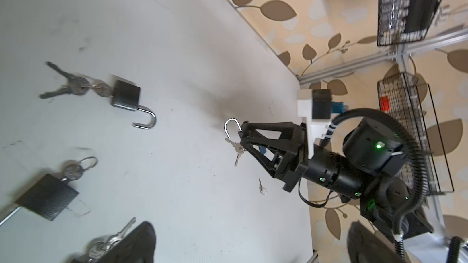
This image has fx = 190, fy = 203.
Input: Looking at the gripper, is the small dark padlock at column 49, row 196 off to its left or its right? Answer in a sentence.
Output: To line up with the small dark padlock at column 49, row 196, the gripper must shift left.
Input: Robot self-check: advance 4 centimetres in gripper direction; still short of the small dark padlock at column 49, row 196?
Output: Yes
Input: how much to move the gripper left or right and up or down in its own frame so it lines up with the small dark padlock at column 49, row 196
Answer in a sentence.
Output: The sideways and vertical offset from the gripper's axis to the small dark padlock at column 49, row 196 is 18.8 centimetres left and 4.9 centimetres down.
